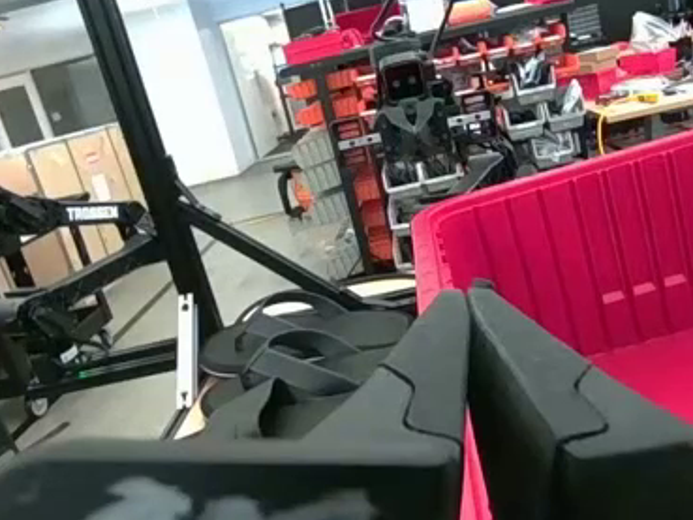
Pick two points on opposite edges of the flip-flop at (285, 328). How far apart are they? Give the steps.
Physical size ≈ 24.0 cm
Edge pixels: (205, 344), (380, 310)
Size in the image = √((380 - 205)² + (344 - 310)²) = 178 px
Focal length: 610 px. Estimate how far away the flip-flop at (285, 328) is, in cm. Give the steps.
Depth = focal length × physical size / size in the image = 610 × 24.0 / 178 = 82.2 cm
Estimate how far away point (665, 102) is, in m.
2.286
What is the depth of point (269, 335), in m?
0.759
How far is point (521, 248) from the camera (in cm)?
58.3
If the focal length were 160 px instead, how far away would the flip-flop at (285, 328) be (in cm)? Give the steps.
Depth = focal length × physical size / size in the image = 160 × 24.0 / 178 = 21.6 cm
